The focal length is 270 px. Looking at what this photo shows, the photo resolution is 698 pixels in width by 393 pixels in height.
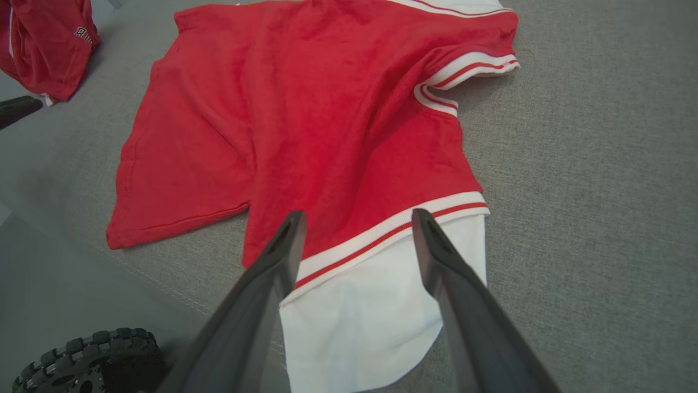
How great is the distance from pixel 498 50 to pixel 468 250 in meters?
0.16

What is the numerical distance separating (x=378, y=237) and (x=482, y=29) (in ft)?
0.58

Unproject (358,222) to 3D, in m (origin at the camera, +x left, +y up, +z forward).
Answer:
(-0.006, -0.019, 0.184)

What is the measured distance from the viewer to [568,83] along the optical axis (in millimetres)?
205

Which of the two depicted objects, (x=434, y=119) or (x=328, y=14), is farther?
(x=328, y=14)

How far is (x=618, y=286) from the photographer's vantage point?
0.487ft

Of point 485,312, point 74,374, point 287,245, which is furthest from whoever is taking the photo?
point 74,374

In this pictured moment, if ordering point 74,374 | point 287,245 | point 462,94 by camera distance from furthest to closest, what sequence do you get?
1. point 74,374
2. point 462,94
3. point 287,245

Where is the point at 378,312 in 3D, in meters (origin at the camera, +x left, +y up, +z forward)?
(-0.017, -0.070, 0.159)

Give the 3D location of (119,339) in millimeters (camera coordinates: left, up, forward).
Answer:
(359, -226, 401)

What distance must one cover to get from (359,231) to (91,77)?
0.44 metres

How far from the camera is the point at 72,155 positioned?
11.47 inches

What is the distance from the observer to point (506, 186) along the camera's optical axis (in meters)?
0.18

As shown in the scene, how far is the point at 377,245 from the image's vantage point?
0.566 feet

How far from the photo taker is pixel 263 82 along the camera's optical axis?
0.782 feet

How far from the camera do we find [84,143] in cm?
29.5

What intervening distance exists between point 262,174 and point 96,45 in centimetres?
42.7

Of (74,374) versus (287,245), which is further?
(74,374)

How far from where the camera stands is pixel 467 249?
16.2 centimetres

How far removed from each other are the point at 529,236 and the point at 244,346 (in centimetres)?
17.4

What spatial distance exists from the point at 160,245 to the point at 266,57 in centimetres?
19.8

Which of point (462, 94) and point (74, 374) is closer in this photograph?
point (462, 94)

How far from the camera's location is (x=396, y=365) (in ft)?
0.50
